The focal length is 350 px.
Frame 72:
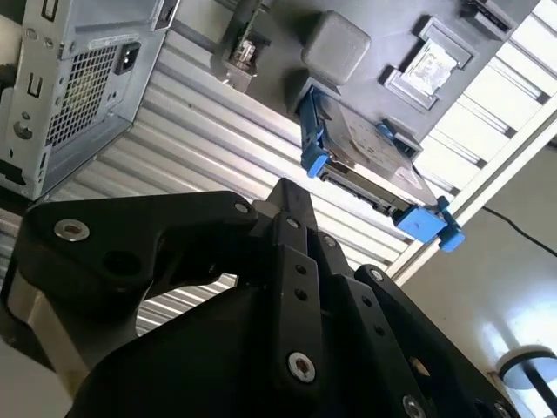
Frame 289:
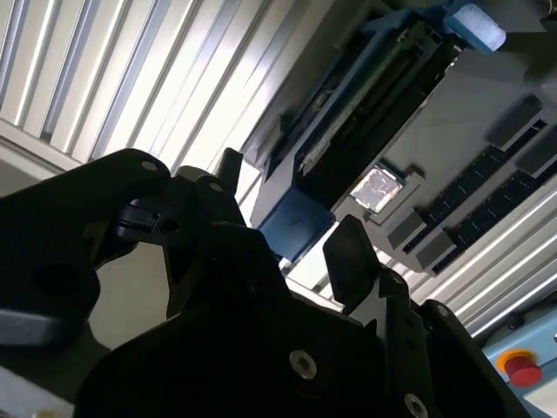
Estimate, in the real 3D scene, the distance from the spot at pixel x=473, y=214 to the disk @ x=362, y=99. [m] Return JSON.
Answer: {"value_m": 0.221}
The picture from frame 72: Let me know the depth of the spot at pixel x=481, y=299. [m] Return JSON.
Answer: {"value_m": 1.505}
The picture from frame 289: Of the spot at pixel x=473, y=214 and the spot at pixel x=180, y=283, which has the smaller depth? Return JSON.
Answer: {"value": "spot at pixel x=180, y=283"}
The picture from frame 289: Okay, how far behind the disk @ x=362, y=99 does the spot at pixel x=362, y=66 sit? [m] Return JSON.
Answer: {"value_m": 0.023}
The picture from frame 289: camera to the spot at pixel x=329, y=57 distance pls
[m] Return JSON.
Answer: {"value_m": 0.242}
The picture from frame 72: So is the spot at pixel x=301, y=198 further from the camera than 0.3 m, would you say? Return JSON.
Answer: {"value": false}
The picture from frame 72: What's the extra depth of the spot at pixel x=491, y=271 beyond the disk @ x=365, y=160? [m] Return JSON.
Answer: {"value_m": 1.196}
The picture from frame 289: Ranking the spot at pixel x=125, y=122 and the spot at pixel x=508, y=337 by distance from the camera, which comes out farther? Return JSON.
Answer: {"value": "spot at pixel x=508, y=337"}
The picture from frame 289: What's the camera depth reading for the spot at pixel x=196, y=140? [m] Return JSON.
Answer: {"value_m": 0.275}
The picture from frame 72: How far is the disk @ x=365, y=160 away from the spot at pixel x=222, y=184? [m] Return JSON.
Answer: {"value_m": 0.200}
